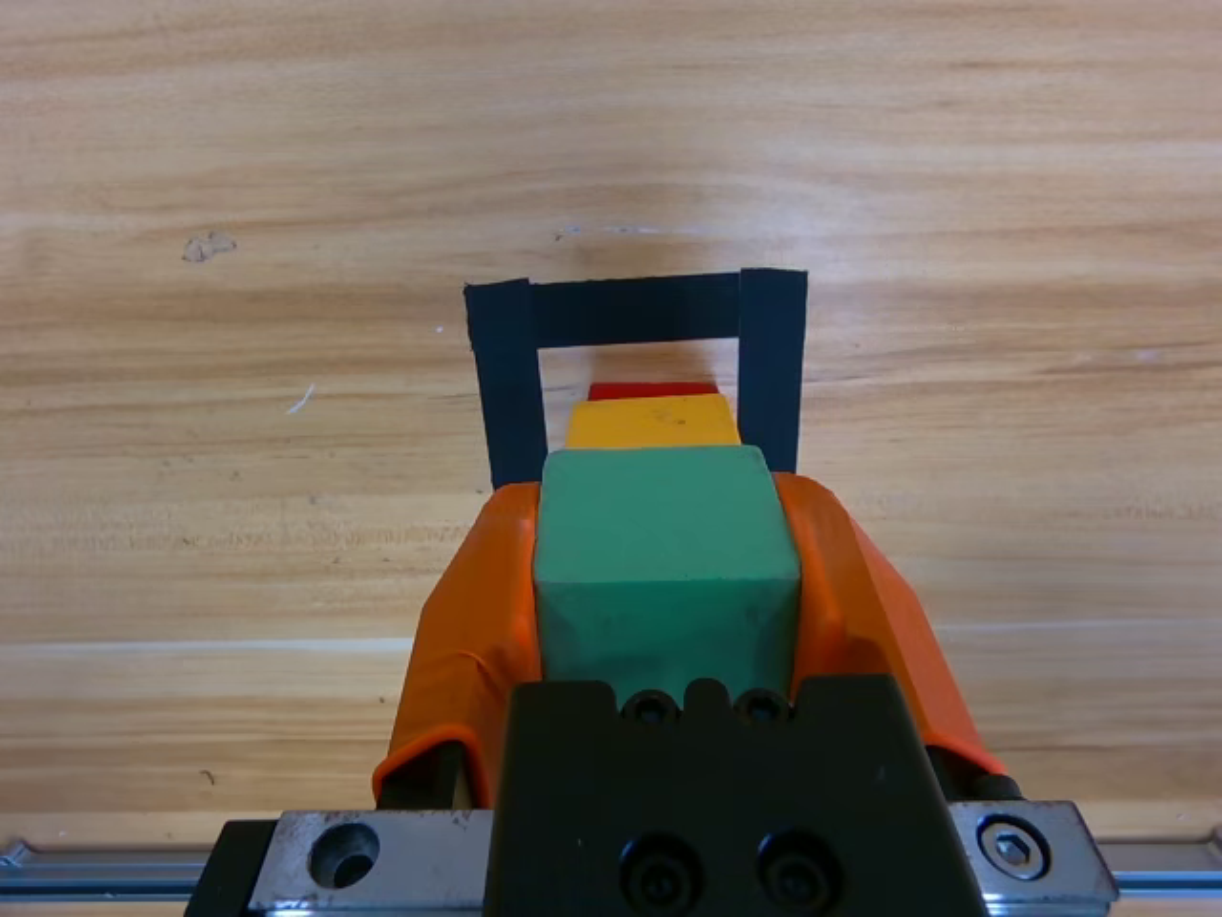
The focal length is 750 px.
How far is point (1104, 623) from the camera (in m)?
0.270
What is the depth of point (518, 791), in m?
0.069
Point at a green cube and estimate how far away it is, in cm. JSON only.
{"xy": [669, 577], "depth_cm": 11.1}
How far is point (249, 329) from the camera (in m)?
0.235
